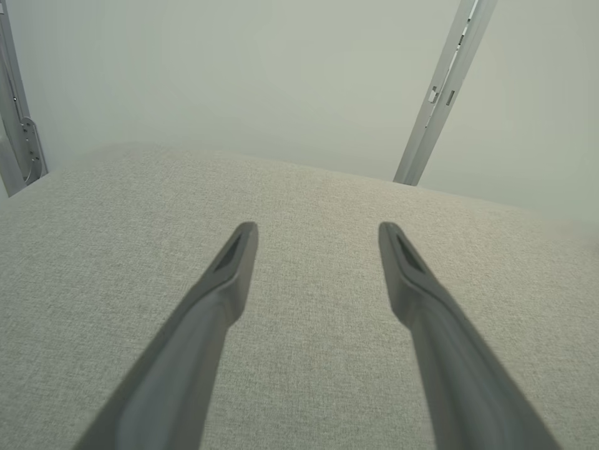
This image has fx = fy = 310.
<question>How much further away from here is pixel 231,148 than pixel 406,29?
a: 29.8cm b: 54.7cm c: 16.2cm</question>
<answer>c</answer>
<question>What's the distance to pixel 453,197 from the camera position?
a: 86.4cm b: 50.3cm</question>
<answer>b</answer>
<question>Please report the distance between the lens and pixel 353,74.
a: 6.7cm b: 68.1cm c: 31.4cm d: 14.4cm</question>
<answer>b</answer>
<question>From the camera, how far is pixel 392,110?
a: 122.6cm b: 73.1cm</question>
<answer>b</answer>
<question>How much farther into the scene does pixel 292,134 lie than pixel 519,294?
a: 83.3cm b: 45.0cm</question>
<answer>b</answer>
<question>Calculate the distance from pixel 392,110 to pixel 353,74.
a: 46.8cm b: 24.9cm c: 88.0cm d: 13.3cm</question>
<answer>d</answer>
